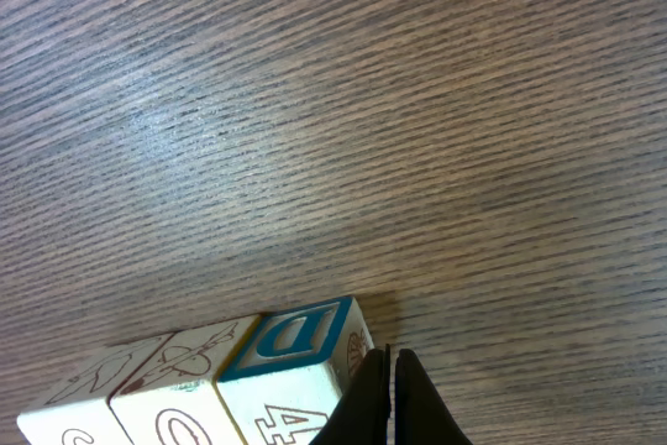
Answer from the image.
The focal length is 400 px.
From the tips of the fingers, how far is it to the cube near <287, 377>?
2.4 cm.

